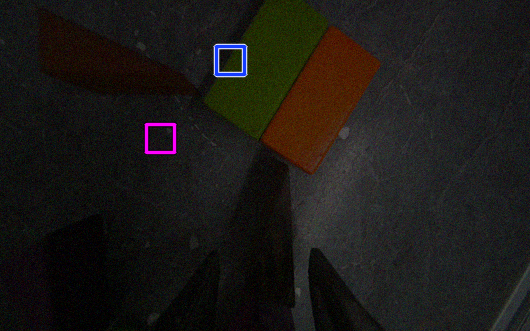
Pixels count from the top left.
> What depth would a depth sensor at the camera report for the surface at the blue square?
Roughly 79 mm.
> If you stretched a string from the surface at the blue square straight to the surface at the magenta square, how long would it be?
Roughly 61 mm.
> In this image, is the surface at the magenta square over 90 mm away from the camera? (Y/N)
Y.
